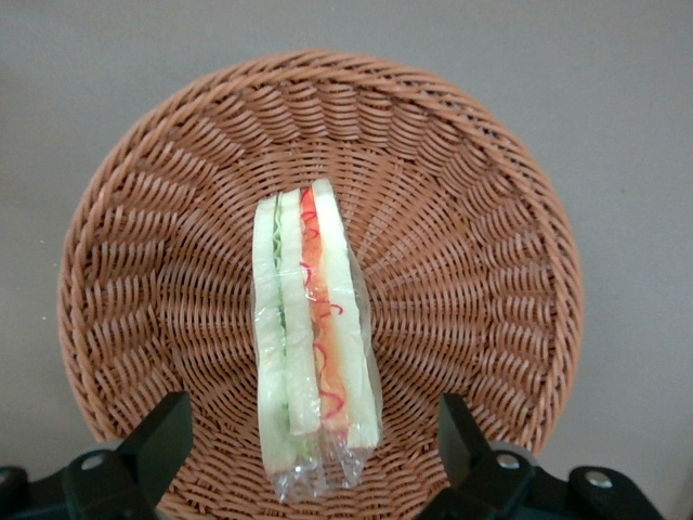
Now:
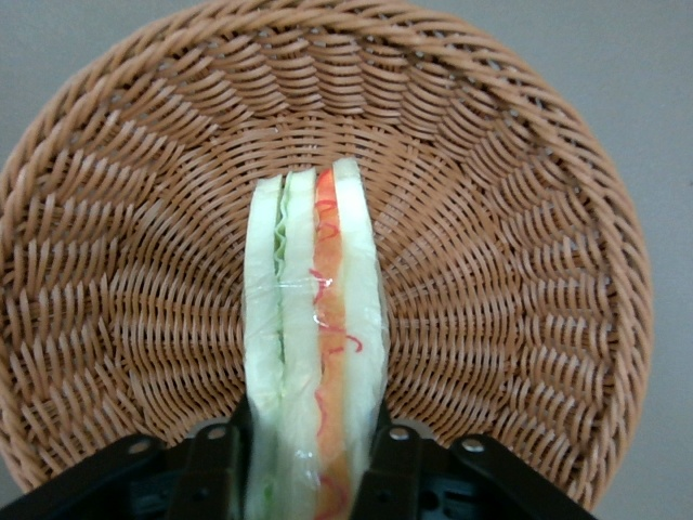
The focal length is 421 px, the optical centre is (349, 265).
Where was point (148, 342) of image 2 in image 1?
[188, 324]
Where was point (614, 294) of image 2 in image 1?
[552, 276]
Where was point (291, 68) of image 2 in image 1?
[303, 107]
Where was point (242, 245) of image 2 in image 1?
hidden
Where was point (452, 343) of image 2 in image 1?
[432, 321]
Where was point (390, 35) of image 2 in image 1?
[377, 85]
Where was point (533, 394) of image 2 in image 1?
[498, 362]
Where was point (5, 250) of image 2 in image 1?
[87, 249]
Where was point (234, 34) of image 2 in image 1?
[261, 85]
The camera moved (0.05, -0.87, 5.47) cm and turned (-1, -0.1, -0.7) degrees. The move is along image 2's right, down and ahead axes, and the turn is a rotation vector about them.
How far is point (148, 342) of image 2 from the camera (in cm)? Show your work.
In image 1: (188, 324)
Lens distortion: small
Corrected for the turn = (188, 324) rotated by (1, 0.1, 0.7) degrees = (189, 315)
Disparity in x = 189 − 148 = 41 px
Pixels from centre = 189 − 349 = -160 px
Depth = (focal length × move right − pixels from centre × move ahead) ÷ disparity = (421 × 0.05 − (-160) × 5.47) ÷ 41 = (21.05 − (-875.2)) ÷ 41 = 896.25 ÷ 41 = 21.9 cm
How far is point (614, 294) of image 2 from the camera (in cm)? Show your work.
In image 1: (552, 276)
Lens distortion: small
Corrected for the turn = (552, 276) rotated by (1, 0.1, 0.7) degrees = (553, 271)
Disparity in x = 553 − 614 = -61 px
Pixels from centre = 553 − 349 = 204 px
Depth = (focal length × move right − pixels from centre × move ahead) ÷ disparity = (421 × 0.05 − 204 × 5.47) ÷ (-61) = (21.05 − 1115.88) ÷ (-61) = -1094.83 ÷ (-61) = 17.9 cm
